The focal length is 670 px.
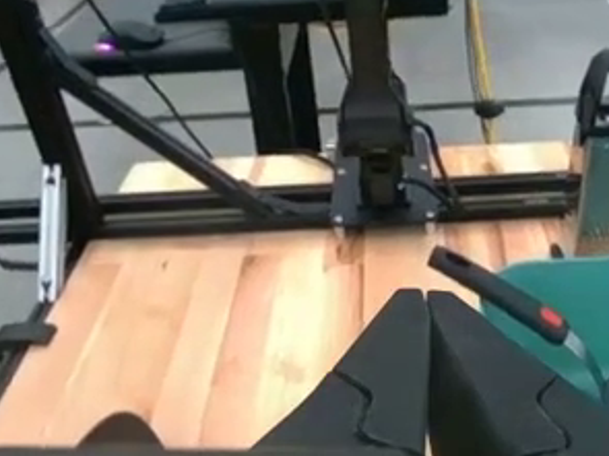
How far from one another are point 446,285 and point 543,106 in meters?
2.466

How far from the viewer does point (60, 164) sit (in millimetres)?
785

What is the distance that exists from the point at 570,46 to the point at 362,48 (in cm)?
318.5

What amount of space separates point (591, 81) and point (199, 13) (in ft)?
2.983

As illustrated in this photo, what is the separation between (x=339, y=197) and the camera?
32.02 inches

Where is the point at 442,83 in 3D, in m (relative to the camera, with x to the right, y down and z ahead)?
(0.677, -0.702, 3.179)

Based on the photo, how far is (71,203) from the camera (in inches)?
32.07

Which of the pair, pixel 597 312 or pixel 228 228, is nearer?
pixel 597 312

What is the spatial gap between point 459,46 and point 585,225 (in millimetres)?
3089

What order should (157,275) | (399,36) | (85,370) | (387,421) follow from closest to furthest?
(387,421), (85,370), (157,275), (399,36)

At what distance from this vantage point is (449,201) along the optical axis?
2.588ft

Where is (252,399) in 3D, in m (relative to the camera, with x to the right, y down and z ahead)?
(-0.044, 0.153, 0.611)

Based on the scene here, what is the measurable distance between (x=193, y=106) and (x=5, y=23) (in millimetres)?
2587

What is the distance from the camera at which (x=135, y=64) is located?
1218 mm

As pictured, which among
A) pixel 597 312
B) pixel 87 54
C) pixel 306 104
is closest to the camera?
pixel 597 312

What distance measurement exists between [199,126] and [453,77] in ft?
4.070

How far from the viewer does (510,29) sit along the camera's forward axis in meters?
3.738

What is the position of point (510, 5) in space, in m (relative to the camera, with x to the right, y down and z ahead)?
(1.327, -1.429, 4.125)

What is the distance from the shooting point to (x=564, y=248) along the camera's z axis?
713mm

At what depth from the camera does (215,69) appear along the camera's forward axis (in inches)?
48.35

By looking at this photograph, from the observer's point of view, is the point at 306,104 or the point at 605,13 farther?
the point at 605,13

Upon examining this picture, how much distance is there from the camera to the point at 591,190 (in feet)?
2.007

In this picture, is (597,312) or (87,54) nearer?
(597,312)
